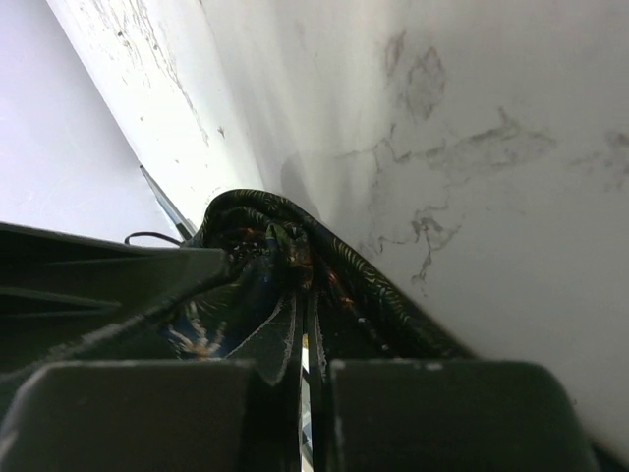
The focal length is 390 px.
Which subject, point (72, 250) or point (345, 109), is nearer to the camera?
point (345, 109)

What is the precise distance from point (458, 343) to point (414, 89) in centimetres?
6.0

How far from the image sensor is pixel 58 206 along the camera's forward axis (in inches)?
27.20

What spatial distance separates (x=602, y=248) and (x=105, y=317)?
0.394 feet

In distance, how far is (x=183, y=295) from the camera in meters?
0.116

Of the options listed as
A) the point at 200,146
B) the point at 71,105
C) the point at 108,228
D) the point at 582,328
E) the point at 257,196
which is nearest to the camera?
the point at 582,328

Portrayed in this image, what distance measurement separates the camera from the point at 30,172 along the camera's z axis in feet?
2.100

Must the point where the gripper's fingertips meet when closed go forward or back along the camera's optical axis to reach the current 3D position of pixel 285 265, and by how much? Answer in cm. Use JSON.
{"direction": "back", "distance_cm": 2.1}

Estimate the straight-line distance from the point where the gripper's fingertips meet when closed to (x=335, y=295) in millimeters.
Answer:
32

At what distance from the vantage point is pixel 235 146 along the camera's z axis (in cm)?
15.6

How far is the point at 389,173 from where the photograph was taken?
0.079 metres

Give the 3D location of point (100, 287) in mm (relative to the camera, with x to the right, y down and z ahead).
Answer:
(-68, 16, 122)

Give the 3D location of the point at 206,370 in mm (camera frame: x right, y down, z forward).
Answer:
(-9, 12, 34)

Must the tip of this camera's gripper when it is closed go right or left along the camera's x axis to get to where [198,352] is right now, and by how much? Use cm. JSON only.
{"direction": "left", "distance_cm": 3.4}

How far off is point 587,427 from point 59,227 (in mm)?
831

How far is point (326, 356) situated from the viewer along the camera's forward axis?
79 millimetres

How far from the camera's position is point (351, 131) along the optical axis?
0.268ft

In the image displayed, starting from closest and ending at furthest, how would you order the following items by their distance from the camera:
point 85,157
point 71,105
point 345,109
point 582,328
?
point 582,328, point 345,109, point 71,105, point 85,157

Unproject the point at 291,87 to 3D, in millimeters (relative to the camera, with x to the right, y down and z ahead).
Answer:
(-5, -36, 93)

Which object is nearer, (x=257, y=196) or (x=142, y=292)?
(x=142, y=292)

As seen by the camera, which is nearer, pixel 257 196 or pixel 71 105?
pixel 257 196

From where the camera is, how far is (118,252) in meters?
0.129

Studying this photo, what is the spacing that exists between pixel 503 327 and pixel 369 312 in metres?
0.040

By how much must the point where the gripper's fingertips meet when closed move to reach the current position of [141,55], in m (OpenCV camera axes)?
(-0.093, -0.121, 0.062)

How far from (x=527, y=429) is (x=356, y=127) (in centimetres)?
6.3

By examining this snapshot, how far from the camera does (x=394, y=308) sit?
9.8cm
